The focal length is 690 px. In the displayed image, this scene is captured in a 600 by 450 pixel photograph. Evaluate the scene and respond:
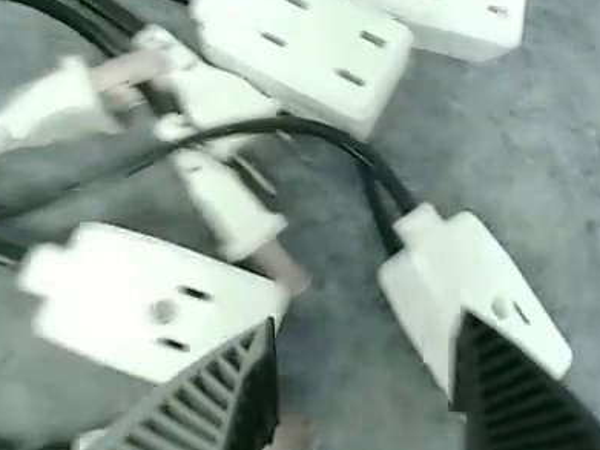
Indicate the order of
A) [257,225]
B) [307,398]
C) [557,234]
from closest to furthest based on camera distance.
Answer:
[257,225], [307,398], [557,234]

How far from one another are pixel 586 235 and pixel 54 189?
150 mm

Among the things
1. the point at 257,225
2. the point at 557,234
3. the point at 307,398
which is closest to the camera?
the point at 257,225

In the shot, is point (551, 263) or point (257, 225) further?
point (551, 263)

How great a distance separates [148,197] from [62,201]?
0.067 feet

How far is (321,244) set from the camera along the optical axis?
18.7 cm

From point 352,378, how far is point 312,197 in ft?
0.163

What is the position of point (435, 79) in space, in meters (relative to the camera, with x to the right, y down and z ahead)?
(0.040, -0.043, 0.201)

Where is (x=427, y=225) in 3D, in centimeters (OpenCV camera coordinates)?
(3.3, 0.0, 17.8)

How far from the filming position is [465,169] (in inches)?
7.82

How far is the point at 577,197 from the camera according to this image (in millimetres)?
204

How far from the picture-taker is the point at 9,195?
175 mm

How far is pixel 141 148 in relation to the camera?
0.599 ft

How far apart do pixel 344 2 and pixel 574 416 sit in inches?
4.82

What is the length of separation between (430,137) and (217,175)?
0.069m

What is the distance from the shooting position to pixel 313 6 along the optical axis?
0.178m

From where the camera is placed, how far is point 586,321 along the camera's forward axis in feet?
0.653

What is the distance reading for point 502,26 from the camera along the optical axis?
0.615 feet

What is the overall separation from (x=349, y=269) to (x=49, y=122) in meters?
0.083

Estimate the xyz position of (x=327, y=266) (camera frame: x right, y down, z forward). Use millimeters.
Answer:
(7, 11, 187)

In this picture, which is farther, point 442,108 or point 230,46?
point 442,108

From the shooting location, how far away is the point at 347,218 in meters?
0.190
